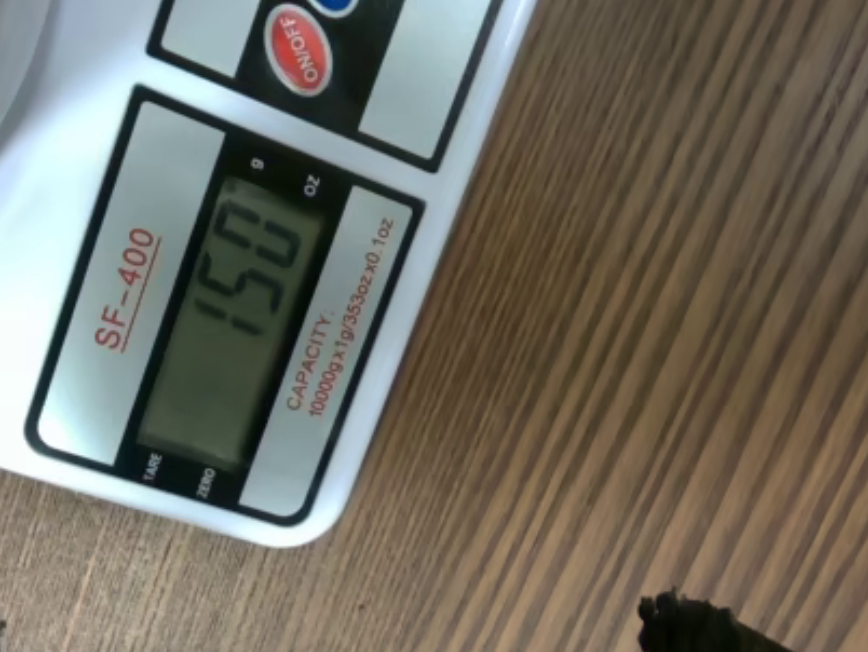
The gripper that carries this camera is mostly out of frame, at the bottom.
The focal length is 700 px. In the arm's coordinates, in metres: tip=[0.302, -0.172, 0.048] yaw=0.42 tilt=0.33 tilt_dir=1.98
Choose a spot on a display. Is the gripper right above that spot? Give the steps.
Display: at (210, 394)
Where the gripper would land: (333, 523)
Offset right in the image ≈ -0.023 m
Offset up in the image ≈ 0.027 m
Image right, in the arm's axes = (cos(yaw), sin(yaw)) = (cos(0.42), sin(0.42)) = (0.913, 0.408)
Image up, in the arm's axes = (-sin(yaw), cos(yaw)) = (-0.408, 0.913)
Move = offset right × image right + offset up × image up = -0.023 × (0.913, 0.408) + 0.027 × (-0.408, 0.913) = (-0.032, 0.015) m
New position = tip + move = (0.302, -0.172) + (-0.032, 0.015) = (0.270, -0.157) m
Length of the move = √((-0.032)² + 0.015²) = 0.035 m
Lined up (within 0.02 m)? 0.035 ≥ 0.02, so no
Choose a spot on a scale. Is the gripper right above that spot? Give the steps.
Scale: at (128, 324)
Where the gripper would land: (333, 523)
Offset right in the image ≈ -0.038 m
Offset up in the image ≈ 0.040 m
Image right, in the arm's axes = (cos(yaw), sin(yaw)) = (cos(0.42), sin(0.42)) = (0.913, 0.408)
Image up, in the arm's axes = (-sin(yaw), cos(yaw)) = (-0.408, 0.913)
Move = offset right × image right + offset up × image up = -0.038 × (0.913, 0.408) + 0.040 × (-0.408, 0.913) = (-0.051, 0.021) m
New position = tip + move = (0.302, -0.172) + (-0.051, 0.021) = (0.251, -0.151) m
Length of the move = √((-0.051)² + 0.021²) = 0.055 m
Lined up (within 0.02 m)? 0.055 ≥ 0.02, so no
